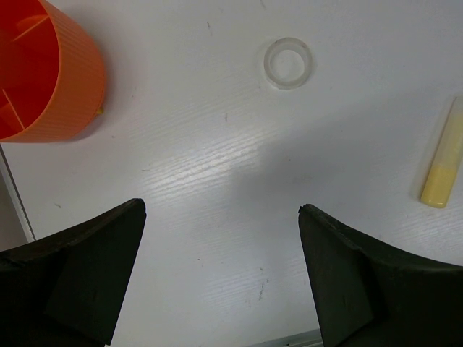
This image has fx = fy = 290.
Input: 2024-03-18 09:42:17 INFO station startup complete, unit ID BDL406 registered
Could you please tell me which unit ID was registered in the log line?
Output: BDL406
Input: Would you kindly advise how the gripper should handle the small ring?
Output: Grip it gently by its outer edge so that it isn't squashed or flicked away.
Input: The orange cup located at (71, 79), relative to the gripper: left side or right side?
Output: Should be left.
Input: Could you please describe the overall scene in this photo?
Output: A light, scuffed surface is seen from above, with two dark gripper fingers reaching in from the bottom edge. An orange, open container sits at the upper left, a pale translucent ring lies near the top, and a yellow, stick-like object is at the right edge.
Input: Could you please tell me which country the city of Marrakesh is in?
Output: Morocco
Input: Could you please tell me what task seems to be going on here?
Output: The gripper is open above the surface, perhaps about to pick something up, but the exact task isn't clear.
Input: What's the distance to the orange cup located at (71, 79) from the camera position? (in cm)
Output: The depth is 26.1 cm.
